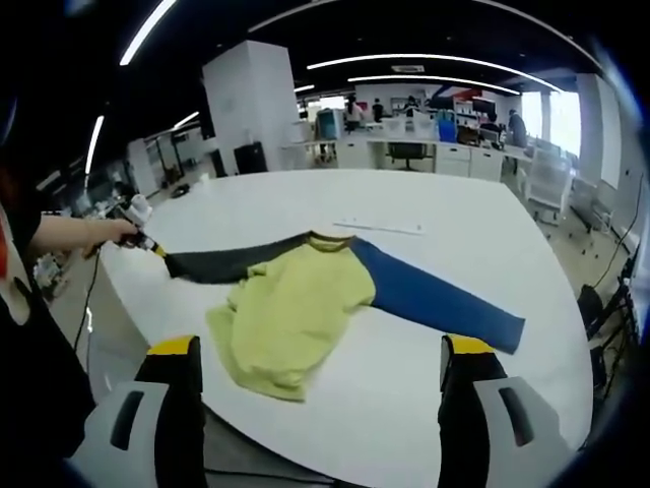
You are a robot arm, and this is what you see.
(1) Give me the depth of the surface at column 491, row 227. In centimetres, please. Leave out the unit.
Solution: 51.2
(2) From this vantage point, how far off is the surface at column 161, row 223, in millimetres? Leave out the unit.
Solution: 998
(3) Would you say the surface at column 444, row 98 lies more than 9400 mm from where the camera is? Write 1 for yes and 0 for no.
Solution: 0
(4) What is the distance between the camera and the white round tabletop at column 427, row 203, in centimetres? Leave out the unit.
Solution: 68.9
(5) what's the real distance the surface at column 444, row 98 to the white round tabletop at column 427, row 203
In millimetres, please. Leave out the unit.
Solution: 5933
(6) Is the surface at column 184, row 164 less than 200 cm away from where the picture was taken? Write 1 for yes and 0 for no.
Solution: 0
